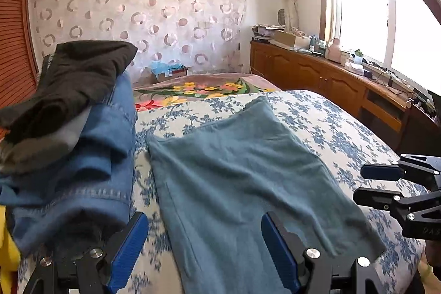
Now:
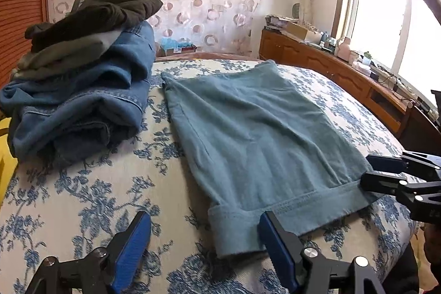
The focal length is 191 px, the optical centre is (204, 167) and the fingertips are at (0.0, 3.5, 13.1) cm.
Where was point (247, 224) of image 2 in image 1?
out of view
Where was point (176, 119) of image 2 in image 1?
[164, 207]
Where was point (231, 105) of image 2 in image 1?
[220, 173]
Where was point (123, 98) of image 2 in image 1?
[105, 196]
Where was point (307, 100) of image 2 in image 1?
[304, 150]
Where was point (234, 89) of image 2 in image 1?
[223, 149]
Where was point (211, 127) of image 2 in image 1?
[199, 211]
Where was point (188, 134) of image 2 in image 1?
[176, 228]
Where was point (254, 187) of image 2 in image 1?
[243, 283]
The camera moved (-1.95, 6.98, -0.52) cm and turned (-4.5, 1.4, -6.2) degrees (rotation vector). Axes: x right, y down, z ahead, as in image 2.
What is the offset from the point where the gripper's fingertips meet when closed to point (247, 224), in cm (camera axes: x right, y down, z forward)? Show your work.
Match in image 1: out of view, so can't triangulate
Estimated depth ~ 11.7 cm
Right of the camera ~ 2.8 cm
Down from the camera ~ 3.7 cm
From the fingertips = (right, down, depth) - fingertips = (2.8, 3.7, 11.7) - (0.0, 3.5, 13.1) = (2.8, 0.2, -1.4) cm
If I closed now, would that point be between the fingertips? maybe
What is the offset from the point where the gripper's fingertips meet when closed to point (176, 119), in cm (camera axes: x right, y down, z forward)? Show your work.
Match in image 1: (164, 207)
Lens distortion: small
Corrected for the turn = (164, 207) rotated by (4.5, -1.4, 6.2) degrees = (156, 187)
Shift in y = 187 - 119 = 68 px
Pixels from centre = 187 - 167 = 20 px
Depth = (focal length * move down - pixels from centre * move ahead) / shift = (191 * 6.98 - 20 * (-0.52)) / 68 = (1333.18 - (-10.4)) / 68 = 1343.58 / 68 = 19.8 cm
Right of the camera ~ -2.9 cm
Down from the camera ~ -5.1 cm
From the fingertips = (right, down, depth) - fingertips = (-2.9, -5.1, 19.8) - (0.0, 3.5, 13.1) = (-2.9, -8.6, 6.7) cm
If I closed now, would that point be between the fingertips? no
